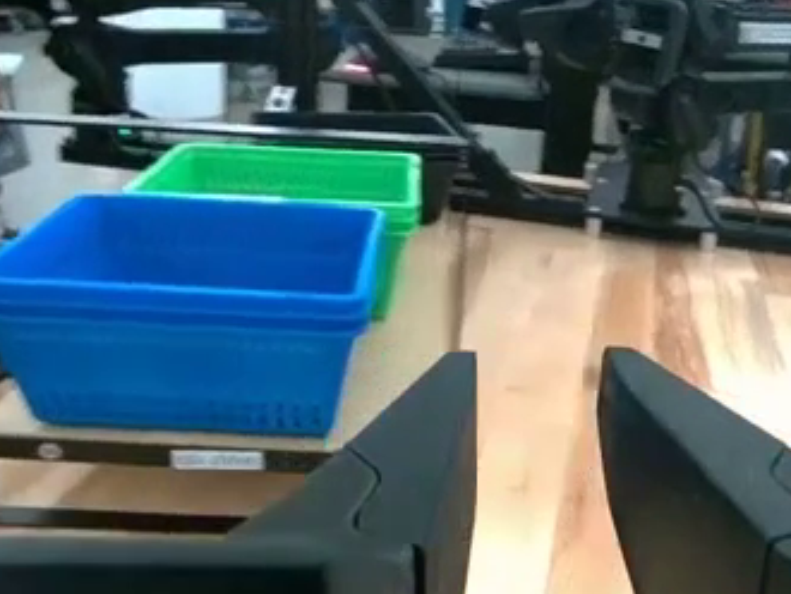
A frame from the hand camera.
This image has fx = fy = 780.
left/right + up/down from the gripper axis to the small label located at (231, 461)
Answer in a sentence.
The in-plane displacement from the gripper axis to the small label located at (231, 461) amounts to 109 mm to the left and 138 mm down.
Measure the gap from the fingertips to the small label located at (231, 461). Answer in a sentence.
From the end effector fingertips to the small label located at (231, 461) it is 248 mm.
